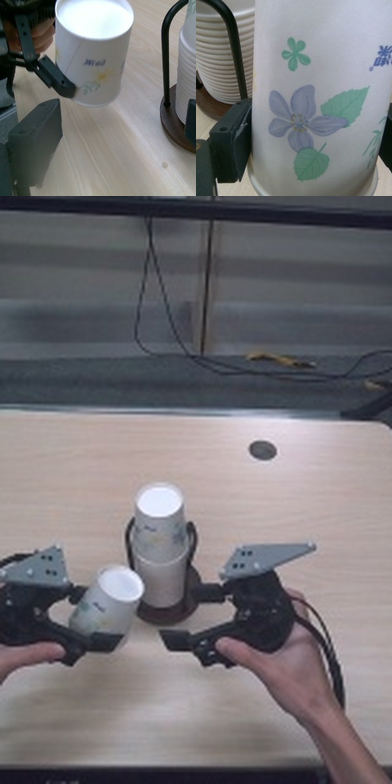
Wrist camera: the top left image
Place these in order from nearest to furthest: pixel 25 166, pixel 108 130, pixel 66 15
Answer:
1. pixel 25 166
2. pixel 66 15
3. pixel 108 130

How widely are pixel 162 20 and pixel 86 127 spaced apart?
0.270 metres

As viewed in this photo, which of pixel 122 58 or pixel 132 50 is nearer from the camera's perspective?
pixel 122 58

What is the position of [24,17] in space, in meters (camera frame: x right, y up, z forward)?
(-0.067, 0.074, 0.167)

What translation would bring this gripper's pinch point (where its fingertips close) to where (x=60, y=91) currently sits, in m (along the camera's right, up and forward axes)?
(-0.048, 0.012, 0.045)

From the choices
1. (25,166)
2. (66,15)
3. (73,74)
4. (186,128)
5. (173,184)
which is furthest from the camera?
(173,184)

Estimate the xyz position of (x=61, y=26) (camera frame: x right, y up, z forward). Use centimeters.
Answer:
(-2.3, 4.5, 11.4)

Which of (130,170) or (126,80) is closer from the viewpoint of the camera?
(130,170)

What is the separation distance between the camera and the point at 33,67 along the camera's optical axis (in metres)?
0.155

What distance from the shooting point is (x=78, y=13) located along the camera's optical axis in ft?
0.392

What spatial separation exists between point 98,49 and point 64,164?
164 millimetres

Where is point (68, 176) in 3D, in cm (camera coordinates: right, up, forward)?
(-3.4, -9.3, 21.3)

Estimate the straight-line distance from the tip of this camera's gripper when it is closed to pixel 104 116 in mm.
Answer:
142

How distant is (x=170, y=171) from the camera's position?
182 mm

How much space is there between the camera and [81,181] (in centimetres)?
20.5

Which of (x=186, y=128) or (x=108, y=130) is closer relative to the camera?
(x=186, y=128)

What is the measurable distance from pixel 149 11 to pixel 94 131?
12.23 inches

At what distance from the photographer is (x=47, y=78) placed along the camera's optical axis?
155mm

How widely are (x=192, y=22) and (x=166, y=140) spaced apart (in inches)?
5.24

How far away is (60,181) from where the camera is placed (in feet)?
0.696

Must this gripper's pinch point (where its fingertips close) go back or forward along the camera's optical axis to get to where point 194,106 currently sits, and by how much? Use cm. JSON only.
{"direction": "back", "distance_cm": 2.7}

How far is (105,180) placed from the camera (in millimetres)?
197

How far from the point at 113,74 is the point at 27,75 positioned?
28.6 cm

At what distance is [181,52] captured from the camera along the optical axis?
14.4 centimetres

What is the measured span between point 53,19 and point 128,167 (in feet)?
0.604

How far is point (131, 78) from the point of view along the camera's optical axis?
282mm

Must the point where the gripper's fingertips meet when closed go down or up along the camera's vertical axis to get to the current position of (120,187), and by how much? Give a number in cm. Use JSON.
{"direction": "down", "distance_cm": 8.9}
